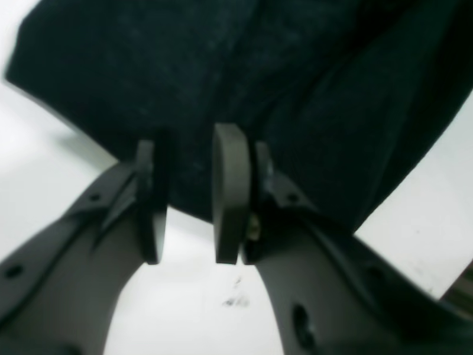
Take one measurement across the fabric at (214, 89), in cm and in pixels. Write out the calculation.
True size ~ 23.6 cm
Endpoints: (23, 89), (470, 89)
Apparent size = 470 - 23 = 447 px
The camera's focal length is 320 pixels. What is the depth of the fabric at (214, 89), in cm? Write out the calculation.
Distance from the camera = focal length * true size / apparent size = 320 * 23.6 / 447 = 16.9 cm
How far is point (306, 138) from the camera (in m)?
0.155
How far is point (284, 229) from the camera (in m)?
0.081
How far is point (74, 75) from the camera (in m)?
0.141
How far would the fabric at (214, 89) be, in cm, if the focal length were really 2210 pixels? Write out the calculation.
Distance from the camera = focal length * true size / apparent size = 2210 * 23.6 / 447 = 116.7 cm
